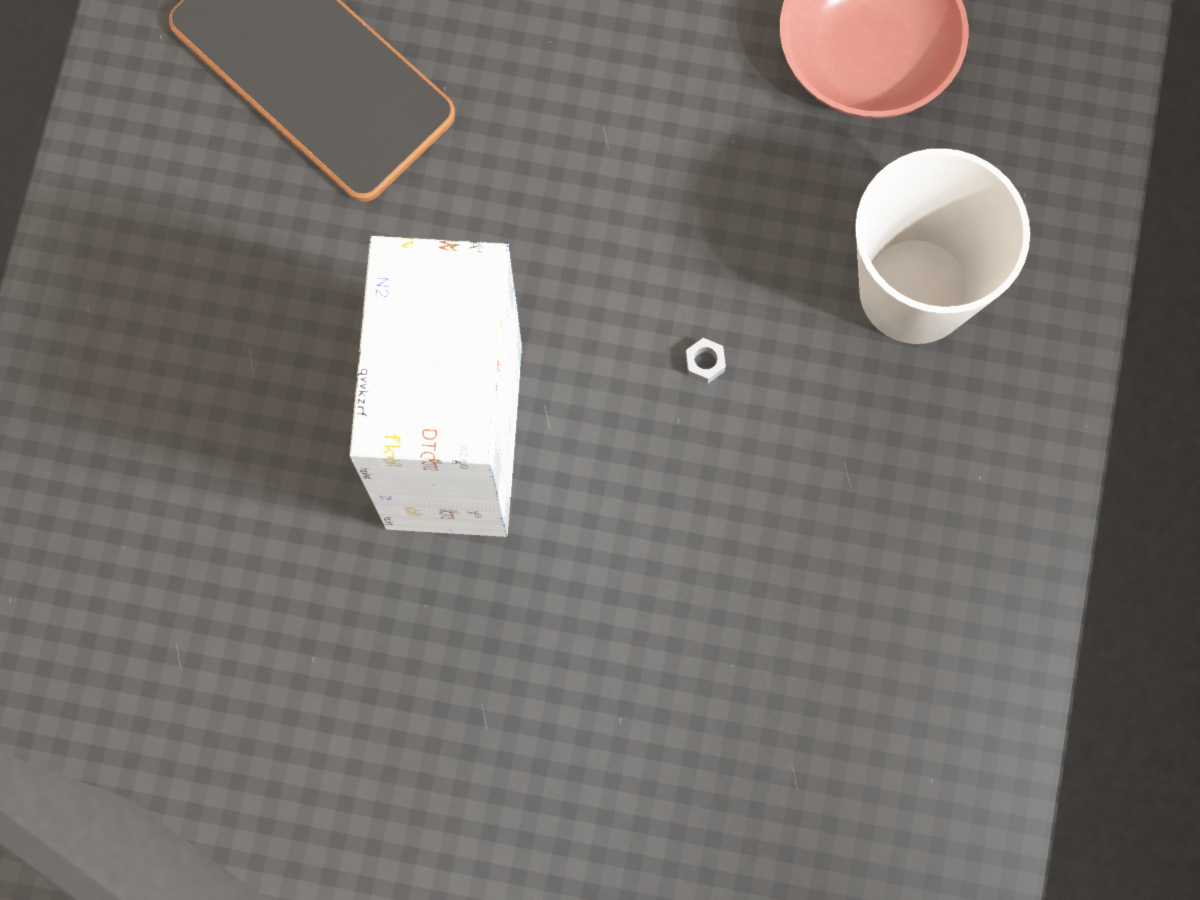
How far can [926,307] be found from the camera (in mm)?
1013

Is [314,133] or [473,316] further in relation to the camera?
[314,133]

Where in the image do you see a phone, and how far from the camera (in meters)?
(321, 83), 1.134 meters

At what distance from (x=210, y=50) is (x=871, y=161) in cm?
36.2

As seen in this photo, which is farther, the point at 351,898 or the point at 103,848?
the point at 351,898

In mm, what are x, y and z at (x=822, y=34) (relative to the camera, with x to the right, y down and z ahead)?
(121, -226, 1145)

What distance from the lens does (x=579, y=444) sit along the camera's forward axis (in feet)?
3.589

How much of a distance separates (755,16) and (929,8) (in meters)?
0.094

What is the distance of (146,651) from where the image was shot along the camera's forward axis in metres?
1.068

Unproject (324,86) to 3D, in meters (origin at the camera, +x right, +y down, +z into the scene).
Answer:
(-0.149, -0.196, 1.133)

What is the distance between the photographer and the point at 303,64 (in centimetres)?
113.6

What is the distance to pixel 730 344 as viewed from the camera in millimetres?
1107

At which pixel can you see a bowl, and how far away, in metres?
(874,51), 1.142 metres

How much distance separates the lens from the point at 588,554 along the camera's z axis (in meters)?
1.080

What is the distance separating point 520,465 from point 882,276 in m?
0.216

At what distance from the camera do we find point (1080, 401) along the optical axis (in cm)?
109.9

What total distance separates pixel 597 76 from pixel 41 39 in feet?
2.757

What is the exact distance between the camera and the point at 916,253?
1.114 metres

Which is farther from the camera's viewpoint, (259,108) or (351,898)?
(259,108)
